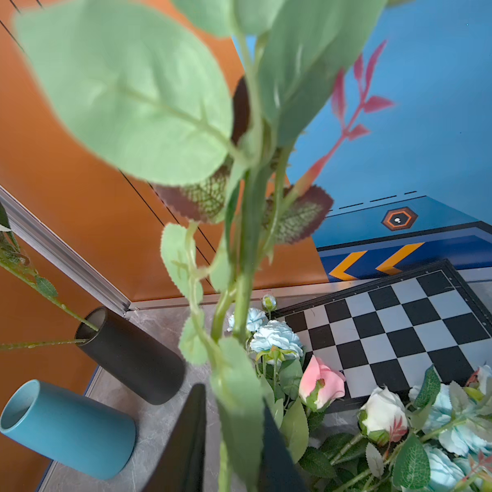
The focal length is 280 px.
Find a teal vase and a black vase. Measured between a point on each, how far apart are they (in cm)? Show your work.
Teal vase: at (72, 429), depth: about 43.0 cm
Black vase: at (130, 354), depth: about 46.9 cm
Gap across the image: about 12.1 cm
Depth gap = 46.9 - 43.0 = 3.9 cm
Straight-line distance = sqrt(gap across the image^2 + depth gap^2) = sqrt(12.1^2 + 3.9^2) = 12.7 cm
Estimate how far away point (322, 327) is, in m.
0.449
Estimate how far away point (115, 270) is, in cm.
75.4
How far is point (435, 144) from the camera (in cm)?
34.4
